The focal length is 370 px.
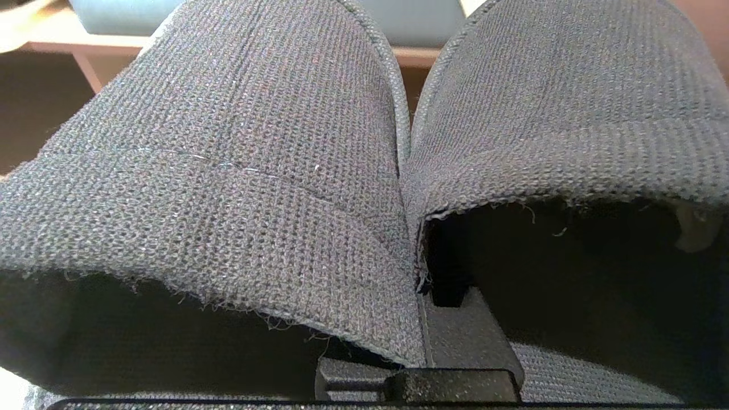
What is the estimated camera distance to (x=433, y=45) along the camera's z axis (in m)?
0.602

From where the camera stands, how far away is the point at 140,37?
0.578 m
